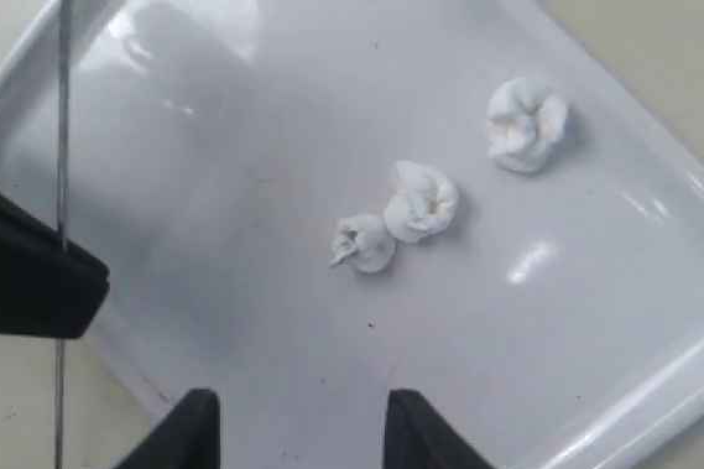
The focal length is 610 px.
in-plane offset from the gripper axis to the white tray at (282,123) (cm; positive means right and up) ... [-1, 5]
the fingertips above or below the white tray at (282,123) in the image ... below
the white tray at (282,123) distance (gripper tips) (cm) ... 13
